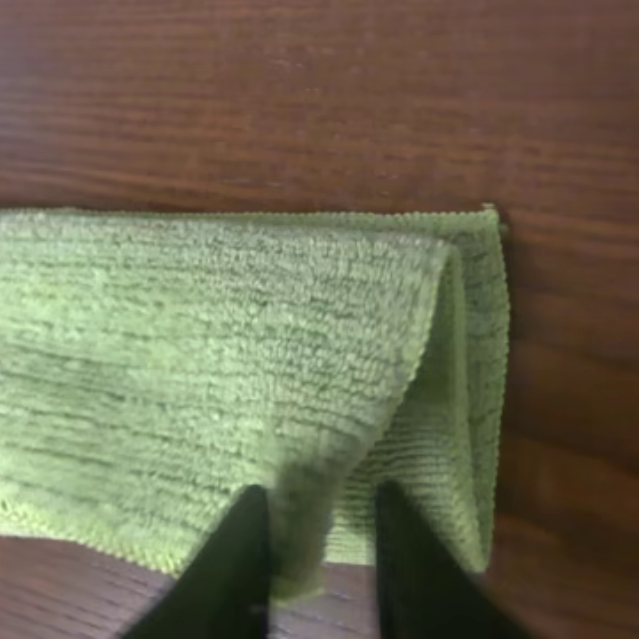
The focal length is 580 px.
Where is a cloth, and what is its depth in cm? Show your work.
Location: (158, 371)
Edges: (123, 558), (130, 214)
Apparent size = √((130 - 123)² + (558 - 214)²) = 344 px
Real size ≈ 9.8 cm
Distance = focal length · real size / apparent size = 580 · 9.8 / 344 = 16.5 cm
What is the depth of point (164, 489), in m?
0.149
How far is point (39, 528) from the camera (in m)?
0.162
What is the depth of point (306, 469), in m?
0.130
